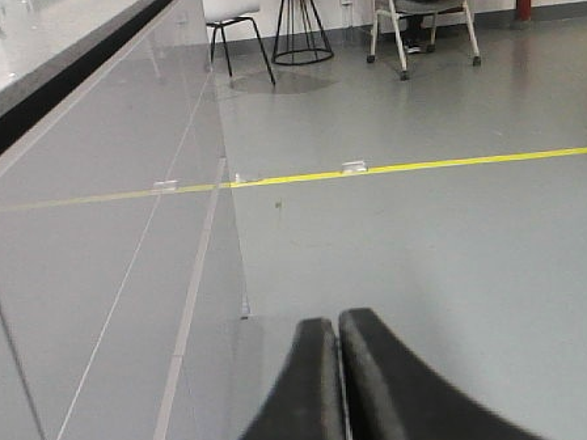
Does point (385, 183) fall at a range of less than 3.2 m from the camera?
Yes
Which of point (547, 335) and point (273, 185) is at the front, depth-wise?
Point (547, 335)
Point (201, 284): less than 2.1 m from camera?
Yes
Tell me the distance between the camera and point (312, 134).
Around 3.00 m
Say which is more distant from the camera: point (170, 324) or point (379, 402).
Point (170, 324)
